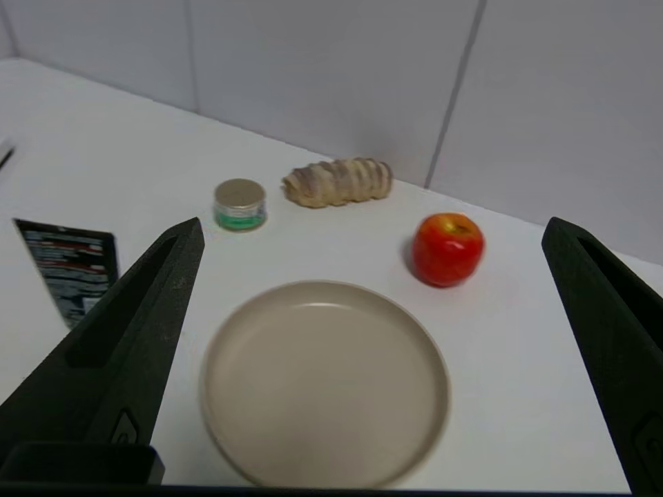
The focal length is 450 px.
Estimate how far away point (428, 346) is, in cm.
43.0
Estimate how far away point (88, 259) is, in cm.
34.2
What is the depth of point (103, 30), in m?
0.742
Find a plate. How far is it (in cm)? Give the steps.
Location: (324, 394)
Edge pixels: (202, 384), (448, 384)
Size in pixels = 448 - 202 = 246 px
True size ≈ 21.2 cm
Depth = focal length × true size / size in pixels = 450 × 21.2 / 246 = 38.8 cm
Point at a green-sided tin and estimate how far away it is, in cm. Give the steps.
Location: (238, 208)
Edge pixels: (214, 204), (264, 204)
Size in pixels = 264 - 214 = 50 px
True size ≈ 6.0 cm
Depth = focal length × true size / size in pixels = 450 × 6.0 / 50 = 54.0 cm
